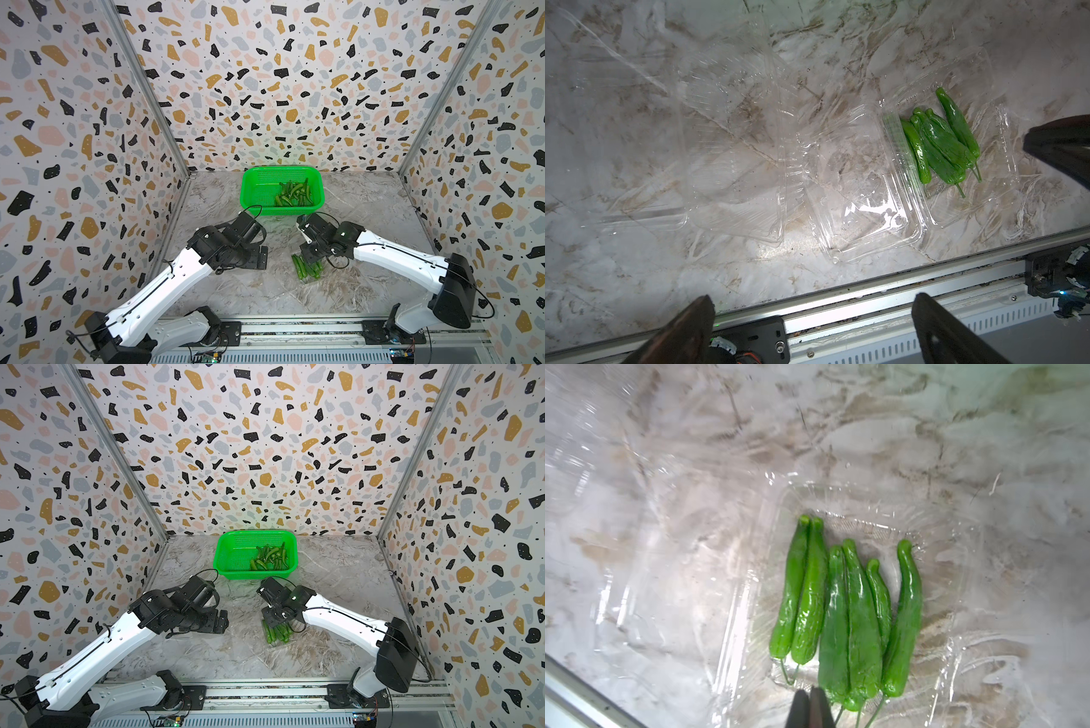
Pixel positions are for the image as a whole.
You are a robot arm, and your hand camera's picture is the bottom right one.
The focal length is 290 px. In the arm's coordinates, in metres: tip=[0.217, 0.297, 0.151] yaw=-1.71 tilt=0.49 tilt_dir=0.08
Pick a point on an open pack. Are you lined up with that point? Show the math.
Open pack: pixel (952, 571)
Going straight down, the gripper lands at: (830, 621)
Error right in the picture ≈ 0.092 m
Error up in the picture ≈ 0.032 m
Picture right, in the arm's axes = (cos(yaw), sin(yaw)) = (cos(-1.71), sin(-1.71)) = (-0.139, -0.990)
Picture up, in the arm's axes = (-sin(yaw), cos(yaw)) = (0.990, -0.139)
Move = error right × picture right + error up × picture up = 0.092 × (-0.139, -0.990) + 0.032 × (0.990, -0.139) = (0.019, -0.096) m
Goal = tip + move = (0.217, 0.297) + (0.019, -0.096) = (0.236, 0.201) m
Distance to move = √(0.019² + (-0.096)²) = 0.098 m
Lined up (within 0.02 m)? 0.098 ≥ 0.02, so no
